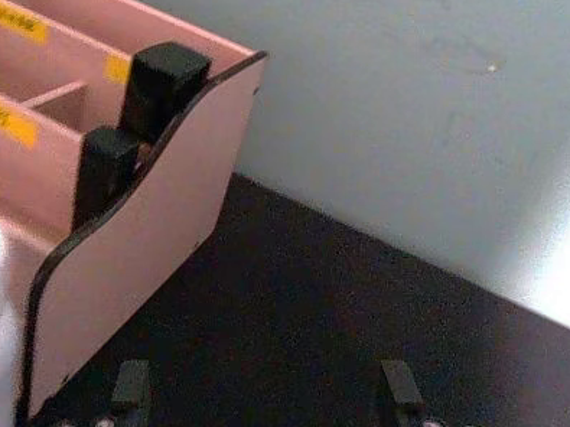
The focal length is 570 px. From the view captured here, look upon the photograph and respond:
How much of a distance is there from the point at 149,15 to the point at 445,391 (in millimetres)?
297

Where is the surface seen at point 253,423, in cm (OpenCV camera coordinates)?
(-1.7, 10.8, 29.5)

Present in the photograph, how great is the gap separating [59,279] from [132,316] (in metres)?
0.112

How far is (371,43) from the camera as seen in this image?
16.78 inches

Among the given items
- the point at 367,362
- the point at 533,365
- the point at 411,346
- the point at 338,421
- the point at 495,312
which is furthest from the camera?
the point at 495,312

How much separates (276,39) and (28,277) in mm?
293

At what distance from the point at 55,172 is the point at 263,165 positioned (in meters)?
0.253

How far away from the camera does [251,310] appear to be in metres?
0.357

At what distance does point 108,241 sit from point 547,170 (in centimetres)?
33.6

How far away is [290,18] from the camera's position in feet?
1.423

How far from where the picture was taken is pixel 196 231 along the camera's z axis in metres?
0.363

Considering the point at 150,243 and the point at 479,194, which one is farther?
the point at 479,194

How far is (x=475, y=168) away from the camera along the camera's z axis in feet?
1.477

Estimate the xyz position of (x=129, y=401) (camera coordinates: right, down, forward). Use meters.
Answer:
(-0.040, 0.048, 0.143)

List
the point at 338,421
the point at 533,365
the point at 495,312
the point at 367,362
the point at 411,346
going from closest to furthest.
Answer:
the point at 338,421
the point at 367,362
the point at 411,346
the point at 533,365
the point at 495,312

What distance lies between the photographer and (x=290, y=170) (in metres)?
0.496

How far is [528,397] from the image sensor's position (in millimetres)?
392

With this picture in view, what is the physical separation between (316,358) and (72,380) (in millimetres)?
142

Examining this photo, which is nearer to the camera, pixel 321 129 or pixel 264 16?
pixel 264 16

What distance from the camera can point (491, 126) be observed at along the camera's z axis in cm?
43.1

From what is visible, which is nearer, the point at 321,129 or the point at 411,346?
the point at 411,346

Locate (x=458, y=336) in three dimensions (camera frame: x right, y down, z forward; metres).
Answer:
(0.121, 0.087, 0.413)

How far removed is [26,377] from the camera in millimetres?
234
